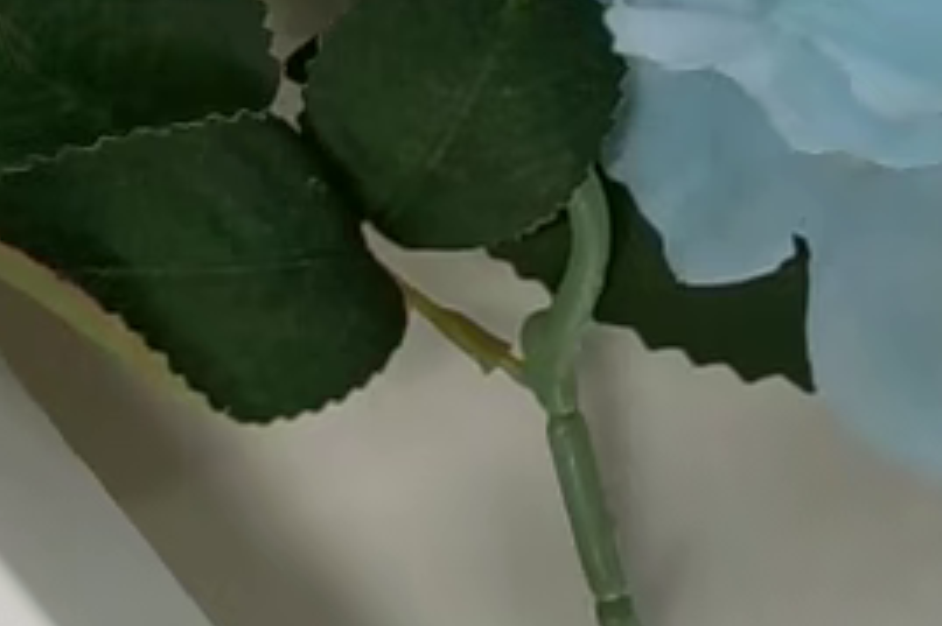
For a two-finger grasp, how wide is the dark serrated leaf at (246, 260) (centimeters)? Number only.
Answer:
2.6
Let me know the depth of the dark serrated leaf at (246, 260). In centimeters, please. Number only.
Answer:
14.2
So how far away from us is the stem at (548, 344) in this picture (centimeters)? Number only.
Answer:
16.8
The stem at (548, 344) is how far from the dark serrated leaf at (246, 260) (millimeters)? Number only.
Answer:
42
